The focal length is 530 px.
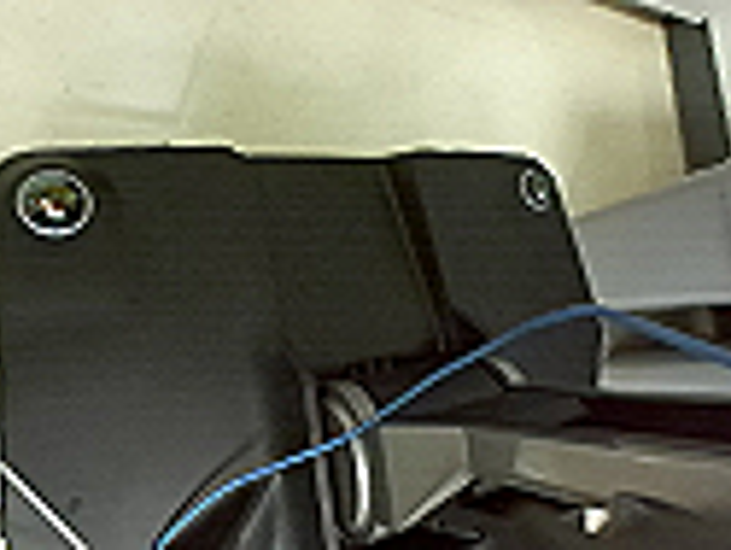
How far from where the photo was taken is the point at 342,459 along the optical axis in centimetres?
40.7

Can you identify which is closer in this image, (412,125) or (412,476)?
(412,476)

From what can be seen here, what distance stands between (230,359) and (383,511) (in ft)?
0.570

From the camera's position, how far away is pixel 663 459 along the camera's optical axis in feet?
0.739

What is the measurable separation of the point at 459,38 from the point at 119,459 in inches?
38.82

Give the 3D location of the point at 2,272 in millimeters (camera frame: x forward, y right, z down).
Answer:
(400, -276, -2)

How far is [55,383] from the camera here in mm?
401

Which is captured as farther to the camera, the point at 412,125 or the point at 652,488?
the point at 412,125

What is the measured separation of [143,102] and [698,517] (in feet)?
2.593

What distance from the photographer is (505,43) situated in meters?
1.137

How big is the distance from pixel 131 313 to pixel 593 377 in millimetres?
519

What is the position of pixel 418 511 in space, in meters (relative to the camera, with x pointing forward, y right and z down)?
(0.366, 0.036, 0.163)

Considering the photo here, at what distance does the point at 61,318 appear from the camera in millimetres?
412

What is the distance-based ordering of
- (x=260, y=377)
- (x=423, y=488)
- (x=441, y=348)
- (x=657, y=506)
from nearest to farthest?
(x=657, y=506), (x=423, y=488), (x=260, y=377), (x=441, y=348)

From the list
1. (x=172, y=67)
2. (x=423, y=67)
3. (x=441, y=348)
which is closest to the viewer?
(x=441, y=348)

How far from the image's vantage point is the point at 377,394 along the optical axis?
41.6cm

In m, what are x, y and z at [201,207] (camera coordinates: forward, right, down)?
(0.476, -0.147, -0.060)

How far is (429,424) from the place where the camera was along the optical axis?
36.5 cm

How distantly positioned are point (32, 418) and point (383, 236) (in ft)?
1.229

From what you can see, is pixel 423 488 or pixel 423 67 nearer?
pixel 423 488

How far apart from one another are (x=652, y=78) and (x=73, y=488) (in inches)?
59.77

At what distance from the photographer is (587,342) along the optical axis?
657 mm

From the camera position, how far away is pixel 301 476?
16.96 inches
